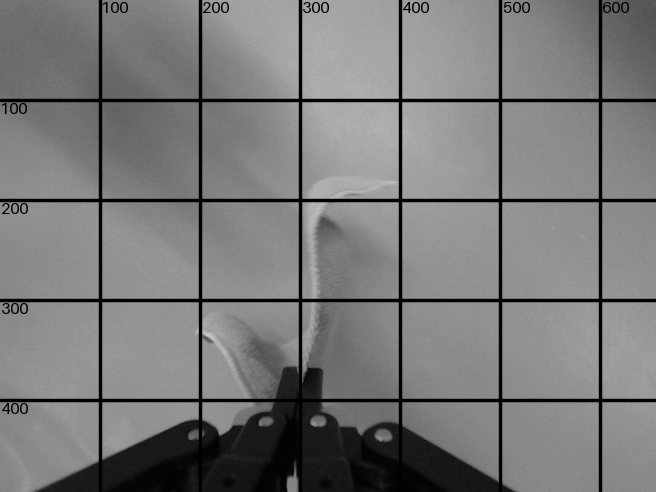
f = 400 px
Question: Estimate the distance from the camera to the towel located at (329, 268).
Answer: about 192 mm

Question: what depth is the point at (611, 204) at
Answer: about 466 mm

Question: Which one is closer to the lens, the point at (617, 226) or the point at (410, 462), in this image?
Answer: the point at (410, 462)

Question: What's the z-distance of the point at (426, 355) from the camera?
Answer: about 495 mm

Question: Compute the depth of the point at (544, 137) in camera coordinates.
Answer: about 465 mm

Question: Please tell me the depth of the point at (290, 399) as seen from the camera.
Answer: about 133 mm

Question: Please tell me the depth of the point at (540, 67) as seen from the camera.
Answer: about 459 mm

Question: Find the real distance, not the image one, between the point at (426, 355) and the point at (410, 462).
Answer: about 418 mm

